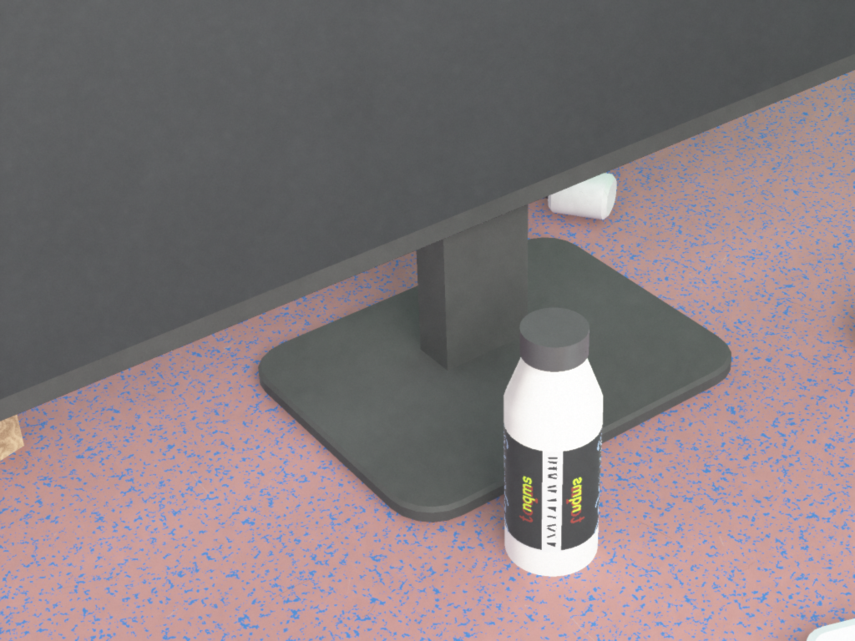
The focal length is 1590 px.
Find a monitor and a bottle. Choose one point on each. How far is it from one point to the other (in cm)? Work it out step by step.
Monitor: at (352, 170), depth: about 73.9 cm
Bottle: at (553, 446), depth: about 69.6 cm
Offset across the image: about 15.4 cm
Depth offset = 73.9 - 69.6 = 4.3 cm
Straight-line distance = sqrt(offset across the image^2 + depth offset^2) = sqrt(15.4^2 + 4.3^2) = 16.0 cm
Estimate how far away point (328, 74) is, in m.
0.705
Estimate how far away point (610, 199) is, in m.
0.995
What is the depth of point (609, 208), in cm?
99.7
